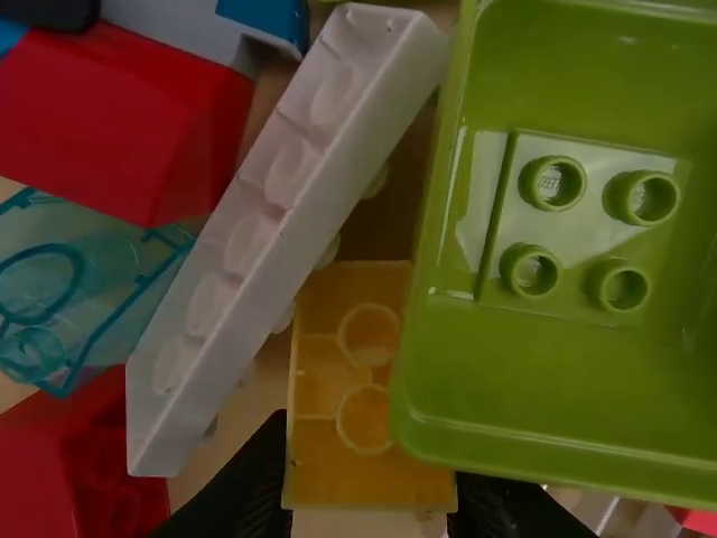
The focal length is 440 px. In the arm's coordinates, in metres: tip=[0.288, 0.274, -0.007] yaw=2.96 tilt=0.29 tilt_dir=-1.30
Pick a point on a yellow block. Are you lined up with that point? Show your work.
Yellow block: at (348, 482)
Where the gripper would land: (370, 432)
Error right in the image ≈ -0.002 m
Error up in the image ≈ -0.001 m
Image right, in the arm's axes = (cos(yaw), sin(yaw)) = (cos(2.96), sin(2.96)) = (-0.984, 0.181)
Image up, in the arm's axes = (-sin(yaw), cos(yaw)) = (-0.181, -0.984)
Move = error right × image right + error up × image up = -0.002 × (-0.984, 0.181) + (-0.001) × (-0.181, -0.984) = (0.002, 0.001) m
Target = tip + move = (0.288, 0.274) + (0.002, 0.001) = (0.290, 0.275) m
Distance to move = √(0.002² + 0.001²) = 0.002 m
Lined up (within 0.02 m)? 0.002 < 0.02, so yes
